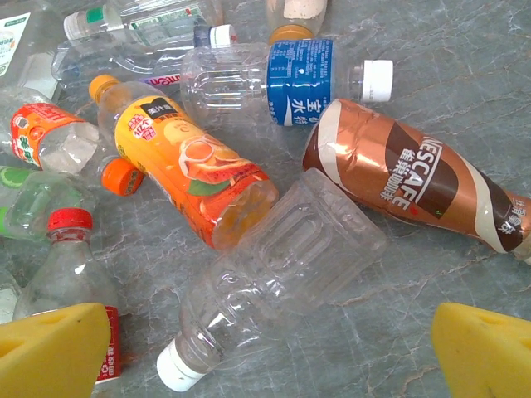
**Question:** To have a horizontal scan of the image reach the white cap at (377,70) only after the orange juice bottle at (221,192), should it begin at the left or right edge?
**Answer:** left

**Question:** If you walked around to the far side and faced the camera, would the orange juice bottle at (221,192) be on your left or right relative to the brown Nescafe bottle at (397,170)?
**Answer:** right

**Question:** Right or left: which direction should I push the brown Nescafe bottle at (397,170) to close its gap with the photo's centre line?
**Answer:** left

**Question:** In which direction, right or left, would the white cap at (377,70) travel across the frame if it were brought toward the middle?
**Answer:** left

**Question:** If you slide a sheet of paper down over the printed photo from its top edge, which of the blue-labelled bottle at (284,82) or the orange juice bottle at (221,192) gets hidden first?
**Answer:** the blue-labelled bottle

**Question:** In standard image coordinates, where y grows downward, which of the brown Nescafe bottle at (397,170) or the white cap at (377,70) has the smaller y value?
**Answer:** the white cap

